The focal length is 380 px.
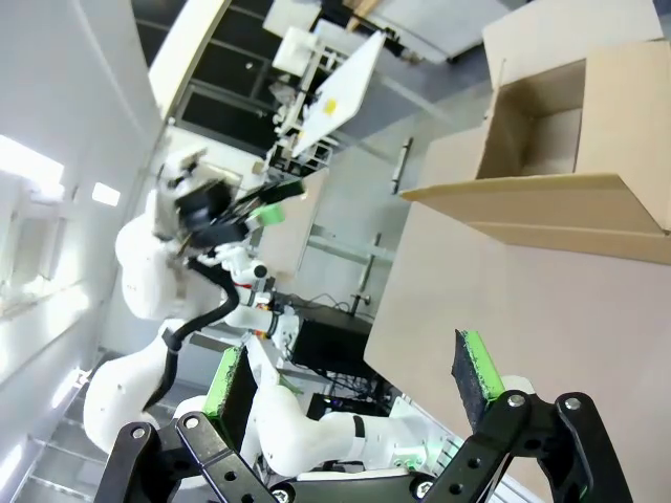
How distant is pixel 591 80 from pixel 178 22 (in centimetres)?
538.1

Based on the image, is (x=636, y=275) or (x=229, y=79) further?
(x=229, y=79)

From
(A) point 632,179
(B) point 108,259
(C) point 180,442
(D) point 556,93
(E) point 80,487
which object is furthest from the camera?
(B) point 108,259

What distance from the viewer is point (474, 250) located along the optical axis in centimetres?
73.5

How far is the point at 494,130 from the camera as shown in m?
0.587

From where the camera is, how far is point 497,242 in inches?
26.87

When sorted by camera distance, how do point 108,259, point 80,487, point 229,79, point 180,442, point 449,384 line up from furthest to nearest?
point 229,79
point 108,259
point 80,487
point 449,384
point 180,442

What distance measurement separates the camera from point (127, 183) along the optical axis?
4.072 metres

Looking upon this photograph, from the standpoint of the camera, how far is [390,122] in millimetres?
3480

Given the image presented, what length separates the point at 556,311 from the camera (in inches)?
20.24

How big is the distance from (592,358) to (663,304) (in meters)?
0.126

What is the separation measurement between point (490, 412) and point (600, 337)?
0.464 meters

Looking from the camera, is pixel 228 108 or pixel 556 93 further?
pixel 228 108

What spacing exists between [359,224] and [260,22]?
398.9cm

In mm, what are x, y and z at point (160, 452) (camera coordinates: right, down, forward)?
(-49, 54, 91)

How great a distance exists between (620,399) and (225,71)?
588.4 cm

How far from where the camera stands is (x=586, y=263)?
48.5 cm

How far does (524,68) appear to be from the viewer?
534 millimetres

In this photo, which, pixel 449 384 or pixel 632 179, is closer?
pixel 632 179

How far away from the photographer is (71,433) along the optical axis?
316.2 cm

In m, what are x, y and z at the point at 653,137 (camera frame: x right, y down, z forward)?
(0.369, -0.145, 0.316)

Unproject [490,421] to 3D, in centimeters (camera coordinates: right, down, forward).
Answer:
(4.1, 4.3, 9.1)

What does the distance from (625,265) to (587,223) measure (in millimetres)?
135
